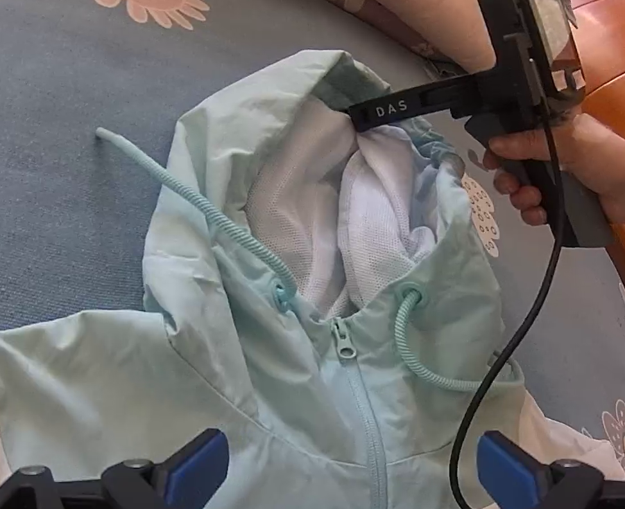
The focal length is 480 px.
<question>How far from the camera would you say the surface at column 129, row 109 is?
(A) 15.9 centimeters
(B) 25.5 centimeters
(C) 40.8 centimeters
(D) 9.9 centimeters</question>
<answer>B</answer>
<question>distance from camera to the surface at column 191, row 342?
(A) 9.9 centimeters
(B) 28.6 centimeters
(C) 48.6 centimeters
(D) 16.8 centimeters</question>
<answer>D</answer>
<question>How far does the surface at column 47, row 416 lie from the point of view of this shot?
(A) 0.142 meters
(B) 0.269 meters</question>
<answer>A</answer>
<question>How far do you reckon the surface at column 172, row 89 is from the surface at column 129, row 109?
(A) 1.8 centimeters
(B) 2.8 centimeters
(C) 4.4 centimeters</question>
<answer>C</answer>
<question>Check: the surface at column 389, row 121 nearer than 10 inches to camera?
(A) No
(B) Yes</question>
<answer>A</answer>
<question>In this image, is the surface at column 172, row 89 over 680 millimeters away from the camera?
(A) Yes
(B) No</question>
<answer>B</answer>
